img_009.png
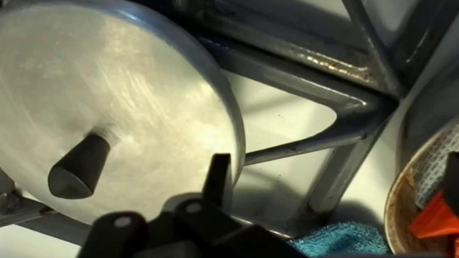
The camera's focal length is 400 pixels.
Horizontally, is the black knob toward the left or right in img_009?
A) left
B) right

A)

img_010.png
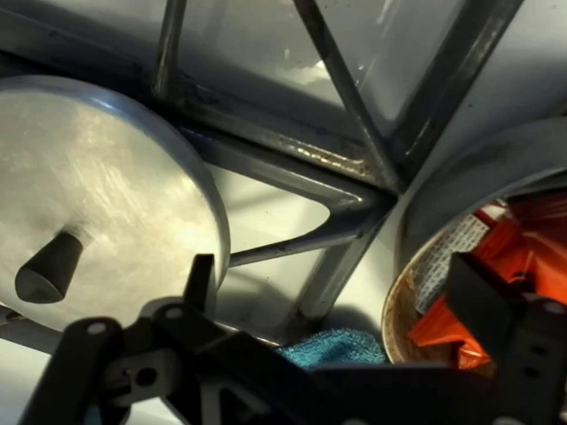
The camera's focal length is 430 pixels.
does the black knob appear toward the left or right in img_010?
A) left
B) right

A)

